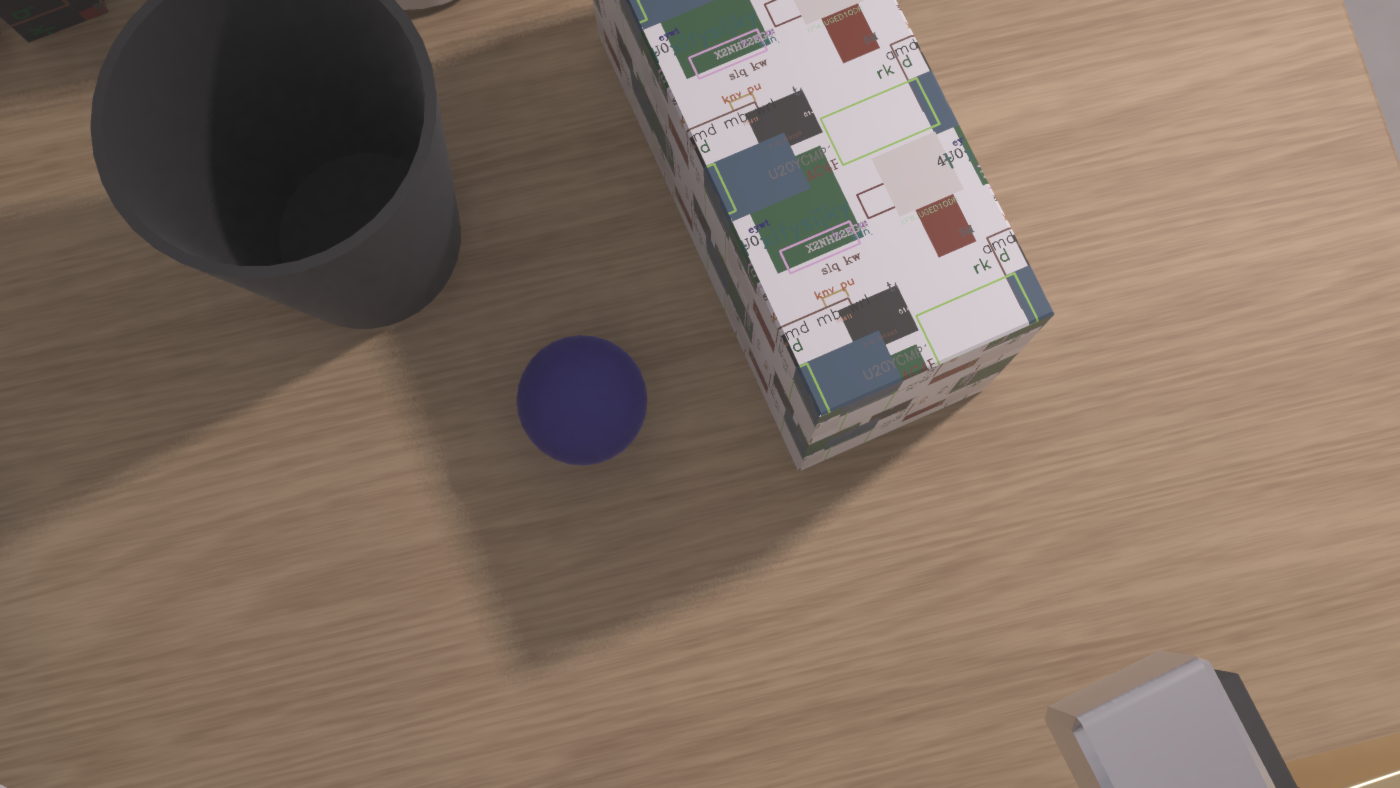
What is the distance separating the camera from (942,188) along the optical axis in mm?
362

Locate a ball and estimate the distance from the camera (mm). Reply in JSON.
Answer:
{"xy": [582, 400], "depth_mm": 414}

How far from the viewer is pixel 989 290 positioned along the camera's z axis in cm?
35.7

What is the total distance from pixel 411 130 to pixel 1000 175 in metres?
0.190

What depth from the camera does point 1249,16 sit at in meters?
0.476

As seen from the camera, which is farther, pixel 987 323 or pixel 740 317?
pixel 740 317

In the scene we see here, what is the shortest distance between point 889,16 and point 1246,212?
163 mm

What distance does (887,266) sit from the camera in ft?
1.175

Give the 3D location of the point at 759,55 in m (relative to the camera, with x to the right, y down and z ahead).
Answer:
(0.015, -0.088, 0.370)

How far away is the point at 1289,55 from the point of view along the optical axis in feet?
1.551

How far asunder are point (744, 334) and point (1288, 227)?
184 mm

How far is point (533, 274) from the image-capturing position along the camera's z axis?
18.19 inches

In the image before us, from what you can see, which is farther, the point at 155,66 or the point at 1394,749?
the point at 155,66

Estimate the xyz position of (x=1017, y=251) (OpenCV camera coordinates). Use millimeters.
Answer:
(80, -36, 358)

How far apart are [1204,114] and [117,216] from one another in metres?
0.360

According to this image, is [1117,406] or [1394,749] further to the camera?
[1117,406]

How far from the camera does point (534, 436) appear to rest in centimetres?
42.4

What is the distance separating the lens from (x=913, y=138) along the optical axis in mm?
365
